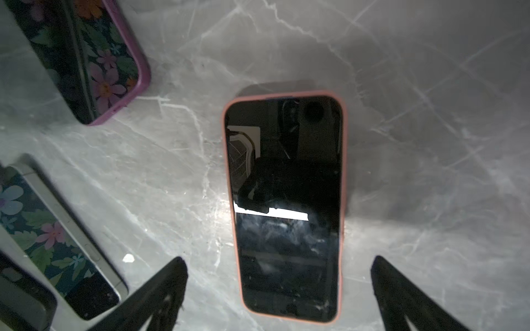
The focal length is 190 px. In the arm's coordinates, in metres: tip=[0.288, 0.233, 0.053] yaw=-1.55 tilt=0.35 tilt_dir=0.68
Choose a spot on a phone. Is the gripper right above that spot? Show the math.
Phone: pixel (287, 172)
Going straight down, the gripper lands at: (283, 234)
Offset right in the image ≈ 0.003 m
Offset up in the image ≈ 0.039 m
Image right, in the arm's axes = (cos(yaw), sin(yaw)) = (cos(-1.55), sin(-1.55)) = (0.021, -1.000)
Image up, in the arm's axes = (-sin(yaw), cos(yaw)) = (1.000, 0.021)
Move = offset right * image right + offset up * image up = 0.003 * (0.021, -1.000) + 0.039 * (1.000, 0.021) = (0.039, -0.002) m
Target = tip + move = (0.288, 0.233) + (0.039, -0.002) = (0.327, 0.231) m
Distance to move = sqrt(0.039^2 + (-0.002)^2) = 0.039 m
Lined up (within 0.02 m)? 0.039 >= 0.02, so no
